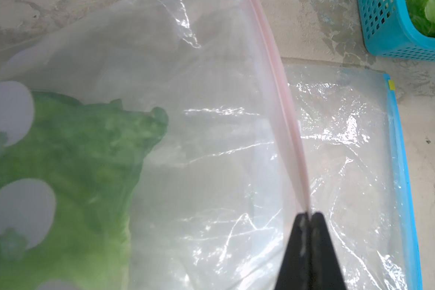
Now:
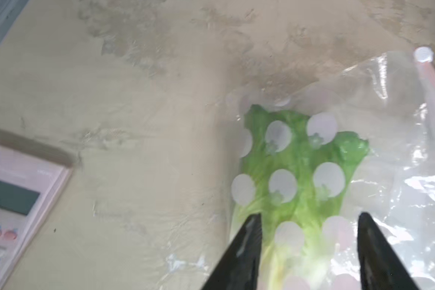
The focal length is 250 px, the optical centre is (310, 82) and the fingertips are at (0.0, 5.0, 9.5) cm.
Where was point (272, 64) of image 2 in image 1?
[39, 27]
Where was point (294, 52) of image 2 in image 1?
[82, 5]
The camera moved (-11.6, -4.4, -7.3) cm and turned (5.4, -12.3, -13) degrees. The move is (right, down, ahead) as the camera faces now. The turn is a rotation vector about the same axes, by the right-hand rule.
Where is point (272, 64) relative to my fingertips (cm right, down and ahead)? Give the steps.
In image 1: (39, 27)
Lens distortion: small
With the camera's turn undone = (39, 27) rotated by (-5.4, 12.3, 13) degrees = (151, 15)
Shift in x = 151 − 272 = -121 px
Pixels from centre = 151 − 310 = -159 px
Depth = (focal length × move right − pixels from centre × move ahead) / shift = (250 × (-11.6) − (-159) × (-7.3)) / (-121) = (-2900 − 1160.7) / (-121) = -4060.7 / (-121) = 33.6 cm
Right of the camera = (x − centre x) × depth / focal length = (272 − 310) × 33.6 / 250 = -5.1 cm
Down from the camera = (y − centre y) × depth / focal length = (64 − 82) × 33.6 / 250 = -2.4 cm
Offset = (right, down, depth) − fingertips = (-5.1, -2.4, 33.6) − (0.0, 5.0, 9.5) = (-5.1, -7.4, 24.1) cm
Between the fingers? no
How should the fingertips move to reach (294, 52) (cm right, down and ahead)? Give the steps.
In image 1: (82, 5)
Lens distortion: small
With the camera's turn undone = (82, 5) rotated by (-5.4, 12.3, 13) degrees = (185, 3)
Shift in x = 185 − 294 = -109 px
Pixels from centre = 185 − 310 = -125 px
Depth = (focal length × move right − pixels from centre × move ahead) / shift = (250 × (-11.6) − (-125) × (-7.3)) / (-109) = (-2900 − 912.5) / (-109) = -3812.5 / (-109) = 35.0 cm
Right of the camera ≈ -2.3 cm
Down from the camera ≈ -3.9 cm
Offset = (right, down, depth) − fingertips = (-2.3, -3.9, 35.0) − (0.0, 5.0, 9.5) = (-2.3, -8.9, 25.5) cm
Between the fingers? no
